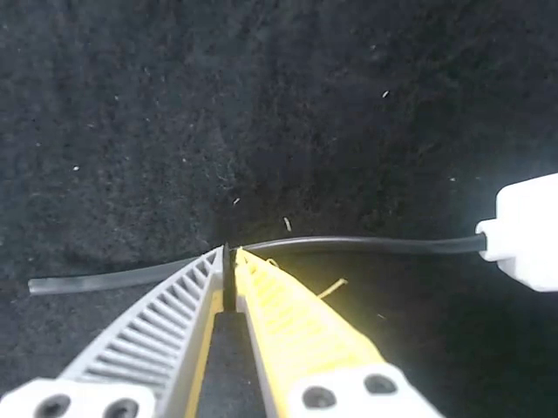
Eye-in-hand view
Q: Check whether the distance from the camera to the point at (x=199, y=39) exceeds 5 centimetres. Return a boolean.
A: True
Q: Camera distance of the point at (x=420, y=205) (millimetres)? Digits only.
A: 117
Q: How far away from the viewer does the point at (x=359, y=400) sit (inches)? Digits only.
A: 2.7
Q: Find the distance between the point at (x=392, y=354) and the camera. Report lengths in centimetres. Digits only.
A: 12.7
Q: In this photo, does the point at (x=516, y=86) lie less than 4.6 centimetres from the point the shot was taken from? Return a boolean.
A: False
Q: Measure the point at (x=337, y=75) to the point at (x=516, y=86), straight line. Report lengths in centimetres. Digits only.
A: 4.9
